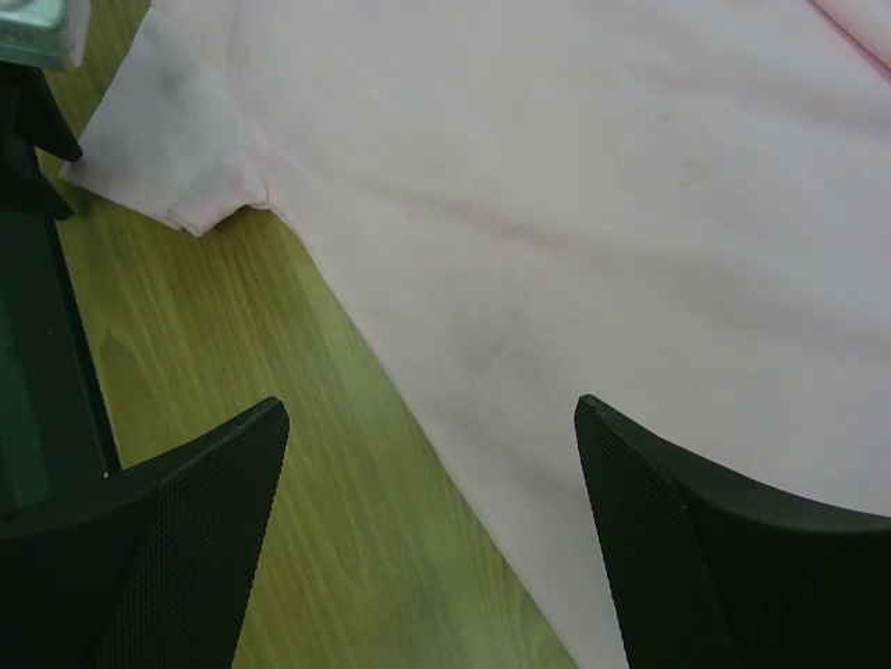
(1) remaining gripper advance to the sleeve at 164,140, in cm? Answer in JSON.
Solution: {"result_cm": 24.0}
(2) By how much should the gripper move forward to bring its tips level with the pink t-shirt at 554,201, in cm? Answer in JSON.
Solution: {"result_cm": 15.7}
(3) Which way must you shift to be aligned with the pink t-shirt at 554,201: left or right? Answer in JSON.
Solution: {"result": "right"}
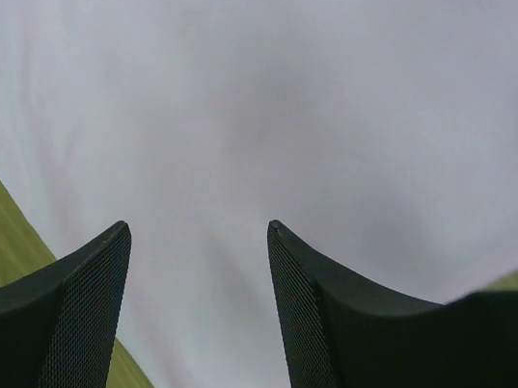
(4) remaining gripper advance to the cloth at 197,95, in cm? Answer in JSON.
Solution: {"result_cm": 11.0}
